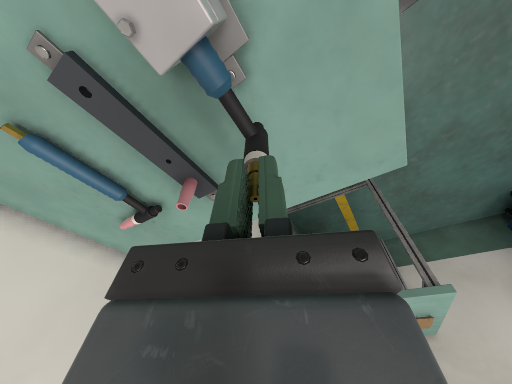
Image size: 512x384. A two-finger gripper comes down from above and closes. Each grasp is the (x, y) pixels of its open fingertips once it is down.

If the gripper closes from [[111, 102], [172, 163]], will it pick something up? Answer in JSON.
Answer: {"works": false, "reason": "too_narrow"}

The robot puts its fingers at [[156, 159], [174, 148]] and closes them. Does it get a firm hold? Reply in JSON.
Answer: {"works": false, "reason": "too_narrow"}

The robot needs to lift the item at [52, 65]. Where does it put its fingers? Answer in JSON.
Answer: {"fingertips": [[131, 149], [163, 124]]}

